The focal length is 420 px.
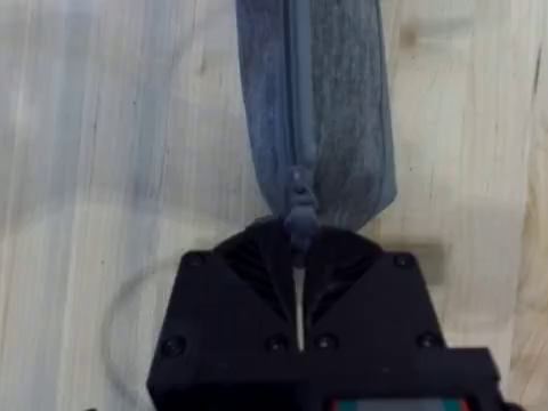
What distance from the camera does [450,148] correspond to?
0.844ft

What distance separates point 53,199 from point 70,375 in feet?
0.360

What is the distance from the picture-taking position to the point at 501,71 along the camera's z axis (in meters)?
0.255

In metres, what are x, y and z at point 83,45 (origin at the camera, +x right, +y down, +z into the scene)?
(-0.117, -0.099, 0.262)

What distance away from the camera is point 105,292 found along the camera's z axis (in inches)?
10.46

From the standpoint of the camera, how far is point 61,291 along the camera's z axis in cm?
26.6

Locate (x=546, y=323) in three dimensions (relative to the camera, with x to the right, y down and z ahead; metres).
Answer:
(0.173, 0.075, 0.258)

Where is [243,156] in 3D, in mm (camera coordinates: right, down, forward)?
(-19, -30, 261)

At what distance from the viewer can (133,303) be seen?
0.870 ft

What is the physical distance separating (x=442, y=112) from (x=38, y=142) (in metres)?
0.252

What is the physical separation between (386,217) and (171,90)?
0.155 metres

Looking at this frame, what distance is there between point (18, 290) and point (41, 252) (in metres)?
0.027

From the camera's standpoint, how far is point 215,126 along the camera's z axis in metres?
0.261

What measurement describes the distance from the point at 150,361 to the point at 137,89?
0.169 m

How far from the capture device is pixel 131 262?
265 mm

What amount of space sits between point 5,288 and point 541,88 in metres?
0.358

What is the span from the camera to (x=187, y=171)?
0.262 meters

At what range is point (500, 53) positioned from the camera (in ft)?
0.837
